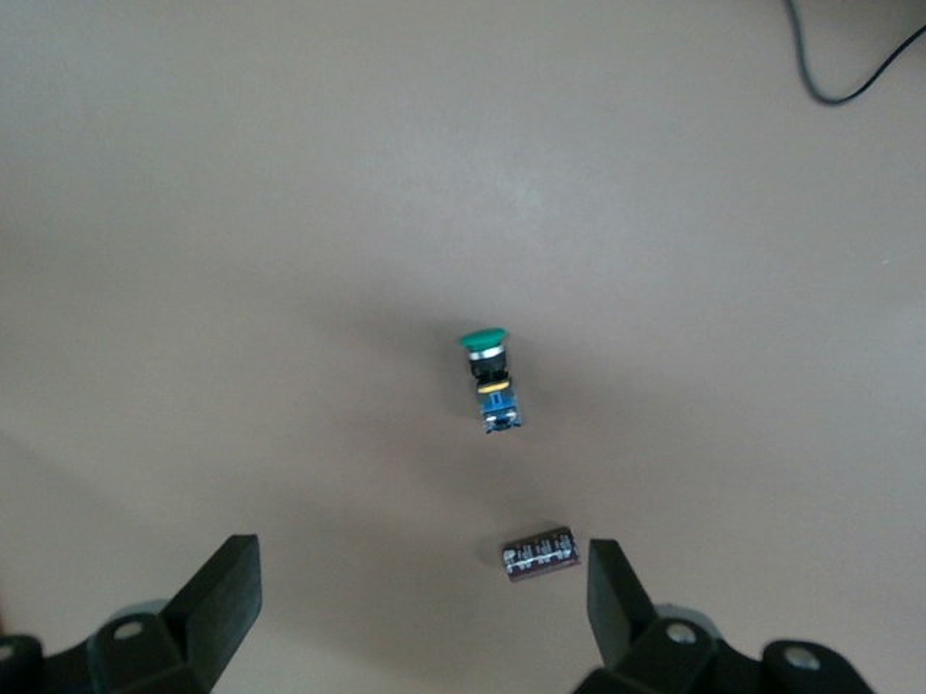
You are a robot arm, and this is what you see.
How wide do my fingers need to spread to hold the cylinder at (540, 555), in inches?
about 1.2 inches

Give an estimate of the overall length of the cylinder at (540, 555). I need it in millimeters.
about 62 millimeters

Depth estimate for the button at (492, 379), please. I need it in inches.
about 17.4 inches

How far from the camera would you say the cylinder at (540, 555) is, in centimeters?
about 47.0 centimeters

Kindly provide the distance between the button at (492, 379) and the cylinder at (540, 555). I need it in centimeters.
about 15.8 centimeters

